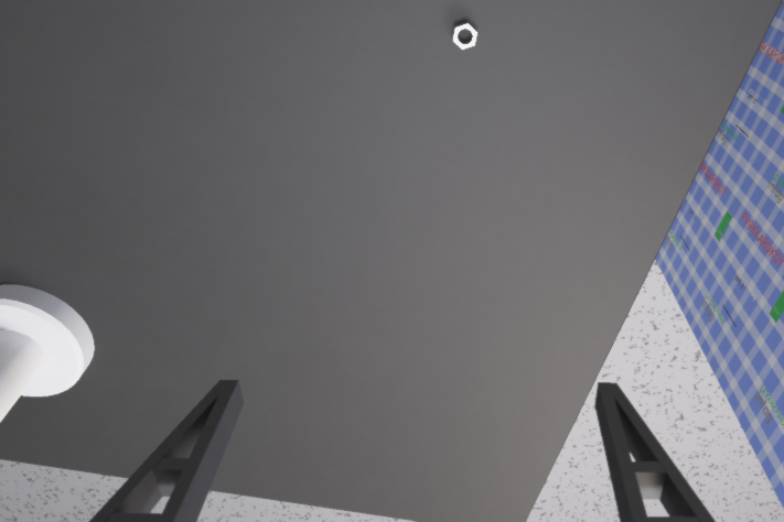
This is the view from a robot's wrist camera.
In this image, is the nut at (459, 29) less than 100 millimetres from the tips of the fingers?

nope

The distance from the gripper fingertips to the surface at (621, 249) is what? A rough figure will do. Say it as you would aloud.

three hundred forty-four millimetres

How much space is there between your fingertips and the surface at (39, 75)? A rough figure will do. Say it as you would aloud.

three hundred seventy-one millimetres

